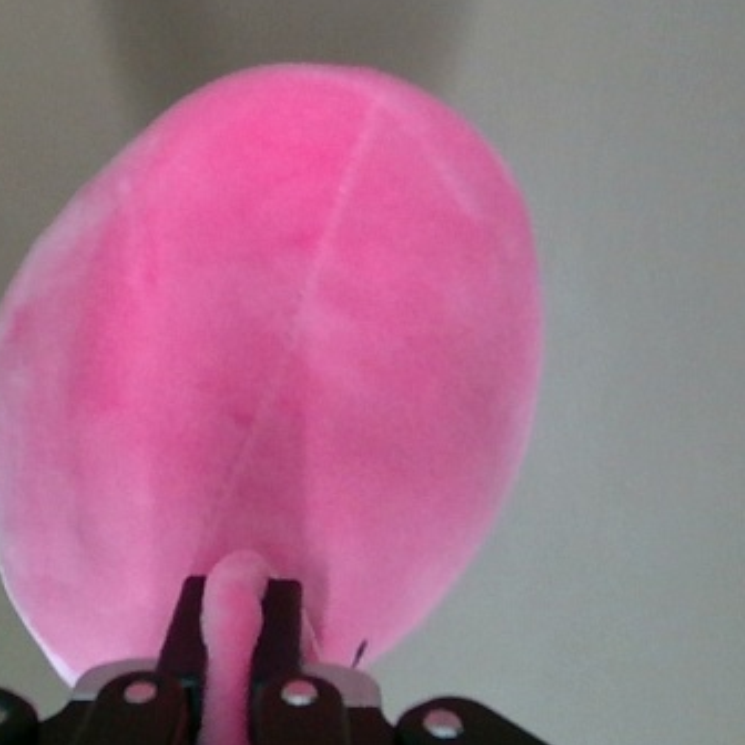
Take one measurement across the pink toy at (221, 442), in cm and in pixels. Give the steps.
Actual size: about 15.3 cm
Edge pixels: (53, 662), (464, 125)
Size in the image = sqrt((464 - 53)^2 + (662 - 125)^2) = 676 px
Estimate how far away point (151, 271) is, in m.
0.177
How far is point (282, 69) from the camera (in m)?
0.203
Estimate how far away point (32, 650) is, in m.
0.633
